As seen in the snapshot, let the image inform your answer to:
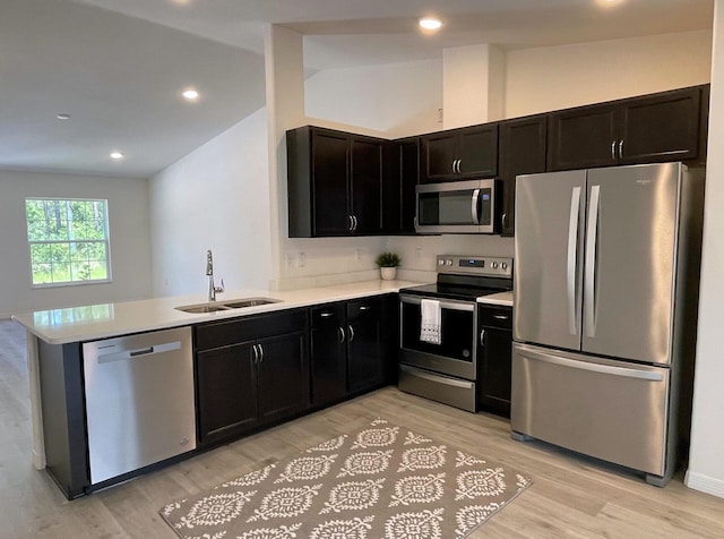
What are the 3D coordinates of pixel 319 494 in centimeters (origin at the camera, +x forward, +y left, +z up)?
(257, 23, -121)

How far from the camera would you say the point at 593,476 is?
2758 millimetres

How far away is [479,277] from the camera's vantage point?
13.6 ft

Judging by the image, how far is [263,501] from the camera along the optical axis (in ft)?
8.23

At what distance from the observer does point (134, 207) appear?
9.29 m

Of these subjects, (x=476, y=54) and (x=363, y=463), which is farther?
(x=476, y=54)

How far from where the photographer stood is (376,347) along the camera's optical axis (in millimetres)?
4047

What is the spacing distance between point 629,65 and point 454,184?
1.50 metres

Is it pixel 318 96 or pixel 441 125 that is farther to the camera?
pixel 318 96

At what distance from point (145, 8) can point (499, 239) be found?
331cm

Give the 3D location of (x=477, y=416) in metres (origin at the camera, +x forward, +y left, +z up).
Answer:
(3.60, -0.87, -1.10)

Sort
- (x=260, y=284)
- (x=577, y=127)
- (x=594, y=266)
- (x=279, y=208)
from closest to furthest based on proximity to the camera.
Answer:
(x=594, y=266), (x=577, y=127), (x=279, y=208), (x=260, y=284)

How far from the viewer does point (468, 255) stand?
14.1ft

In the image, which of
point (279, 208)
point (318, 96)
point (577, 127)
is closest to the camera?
point (577, 127)

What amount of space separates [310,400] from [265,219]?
362 centimetres

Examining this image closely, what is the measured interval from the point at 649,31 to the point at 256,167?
4.93m

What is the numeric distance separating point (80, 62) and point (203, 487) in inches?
157

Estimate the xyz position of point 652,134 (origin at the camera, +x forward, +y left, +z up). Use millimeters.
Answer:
(2959, -1796, 837)

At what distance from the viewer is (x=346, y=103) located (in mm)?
5289

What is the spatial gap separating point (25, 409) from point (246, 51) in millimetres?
3741

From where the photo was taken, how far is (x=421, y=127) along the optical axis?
4664 mm

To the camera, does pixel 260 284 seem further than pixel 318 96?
Yes

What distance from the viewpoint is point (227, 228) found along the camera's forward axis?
742 cm
